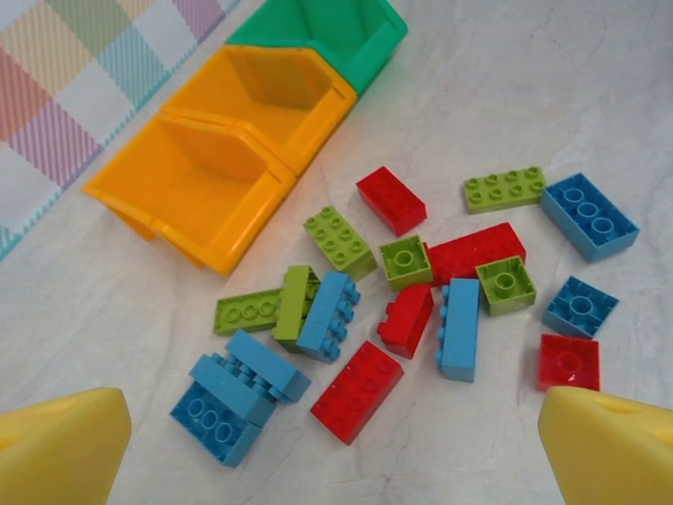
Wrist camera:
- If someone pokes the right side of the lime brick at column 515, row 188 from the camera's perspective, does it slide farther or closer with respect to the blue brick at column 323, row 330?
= closer
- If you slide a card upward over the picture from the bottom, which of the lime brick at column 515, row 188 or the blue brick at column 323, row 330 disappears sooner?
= the blue brick
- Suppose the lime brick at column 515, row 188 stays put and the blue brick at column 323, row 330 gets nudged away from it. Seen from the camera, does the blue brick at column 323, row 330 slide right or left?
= left
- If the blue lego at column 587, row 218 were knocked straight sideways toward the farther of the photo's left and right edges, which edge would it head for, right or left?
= left
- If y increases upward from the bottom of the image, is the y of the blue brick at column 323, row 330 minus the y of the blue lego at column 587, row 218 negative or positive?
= negative
